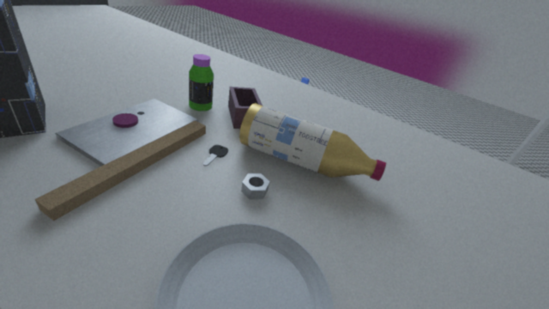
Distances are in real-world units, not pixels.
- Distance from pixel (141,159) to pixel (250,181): 15 cm
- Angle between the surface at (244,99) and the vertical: 0 degrees
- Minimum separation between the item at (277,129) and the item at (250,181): 5 cm
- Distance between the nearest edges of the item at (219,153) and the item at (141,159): 3 cm
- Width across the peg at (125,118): 4 cm
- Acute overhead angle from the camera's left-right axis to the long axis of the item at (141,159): 61 degrees
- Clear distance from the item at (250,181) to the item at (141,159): 12 cm
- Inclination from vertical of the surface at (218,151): 89 degrees
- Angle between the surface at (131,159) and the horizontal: 1 degree
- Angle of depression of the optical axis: 35 degrees
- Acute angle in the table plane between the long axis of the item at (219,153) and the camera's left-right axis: 69 degrees
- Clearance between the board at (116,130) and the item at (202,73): 3 cm
